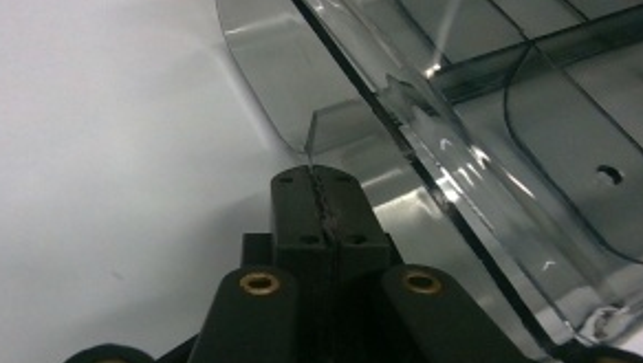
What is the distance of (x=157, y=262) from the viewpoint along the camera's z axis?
4.19 inches

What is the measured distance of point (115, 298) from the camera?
0.330ft

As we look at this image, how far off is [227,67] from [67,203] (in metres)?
0.061

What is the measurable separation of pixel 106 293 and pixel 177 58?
0.074 m

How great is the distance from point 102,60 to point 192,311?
8.2 centimetres

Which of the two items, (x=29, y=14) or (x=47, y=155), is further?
(x=29, y=14)

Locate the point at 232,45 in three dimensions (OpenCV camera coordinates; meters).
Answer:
(-0.027, -0.041, 0.143)

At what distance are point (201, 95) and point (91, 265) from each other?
5.7 cm

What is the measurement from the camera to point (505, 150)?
141mm

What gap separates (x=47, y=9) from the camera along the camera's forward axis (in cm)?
14.4

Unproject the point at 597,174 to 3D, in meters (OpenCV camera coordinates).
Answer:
(0.074, -0.002, 0.138)

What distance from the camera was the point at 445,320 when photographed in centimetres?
6.3

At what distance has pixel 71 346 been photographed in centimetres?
9.4

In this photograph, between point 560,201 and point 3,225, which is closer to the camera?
point 3,225

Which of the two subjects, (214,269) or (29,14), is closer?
(214,269)

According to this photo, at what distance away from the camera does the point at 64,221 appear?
108mm

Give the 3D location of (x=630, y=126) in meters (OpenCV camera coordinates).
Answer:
(0.091, -0.016, 0.153)

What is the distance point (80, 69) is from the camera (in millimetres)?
133

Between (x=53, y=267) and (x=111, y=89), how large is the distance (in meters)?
0.055

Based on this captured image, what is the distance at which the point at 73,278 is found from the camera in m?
0.101

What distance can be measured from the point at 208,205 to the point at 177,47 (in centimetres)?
5.7
